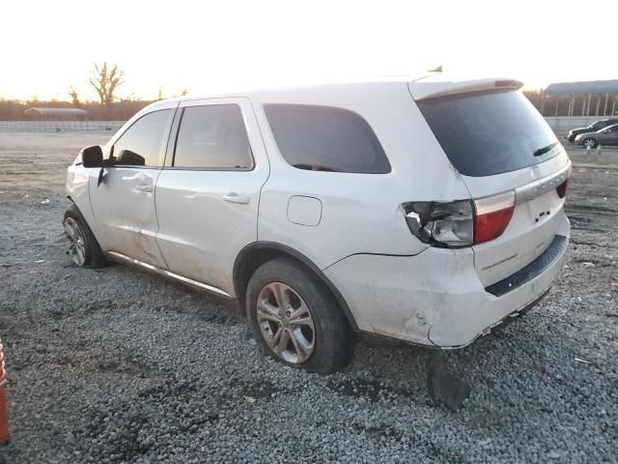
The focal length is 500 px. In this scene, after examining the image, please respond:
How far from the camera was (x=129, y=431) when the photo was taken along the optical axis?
2.62 meters

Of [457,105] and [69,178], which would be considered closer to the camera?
[457,105]

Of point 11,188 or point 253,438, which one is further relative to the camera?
point 11,188

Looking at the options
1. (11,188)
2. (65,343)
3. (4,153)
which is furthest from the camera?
(4,153)

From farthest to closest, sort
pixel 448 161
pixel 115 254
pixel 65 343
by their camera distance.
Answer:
pixel 115 254 → pixel 65 343 → pixel 448 161

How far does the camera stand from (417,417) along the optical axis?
2.72 metres

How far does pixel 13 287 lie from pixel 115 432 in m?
2.89

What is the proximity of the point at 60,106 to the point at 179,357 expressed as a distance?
79.6m

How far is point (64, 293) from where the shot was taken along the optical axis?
462cm

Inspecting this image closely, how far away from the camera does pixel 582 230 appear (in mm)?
6680

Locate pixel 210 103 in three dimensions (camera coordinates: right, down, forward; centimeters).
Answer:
(-71, -93, 360)

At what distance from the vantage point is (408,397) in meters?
2.90

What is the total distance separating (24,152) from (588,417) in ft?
84.8

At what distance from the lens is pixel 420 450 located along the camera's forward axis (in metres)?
2.46

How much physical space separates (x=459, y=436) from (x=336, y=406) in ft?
2.22

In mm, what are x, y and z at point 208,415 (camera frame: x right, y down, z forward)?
(-561, 1017, 2760)

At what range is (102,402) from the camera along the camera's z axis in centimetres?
288

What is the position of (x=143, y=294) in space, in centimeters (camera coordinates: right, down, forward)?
(-152, 57, 457)

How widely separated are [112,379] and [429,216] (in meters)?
2.21

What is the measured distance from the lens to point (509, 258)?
2641 millimetres

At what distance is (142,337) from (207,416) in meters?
1.19

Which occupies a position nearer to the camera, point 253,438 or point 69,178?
point 253,438

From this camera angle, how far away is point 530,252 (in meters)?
2.84
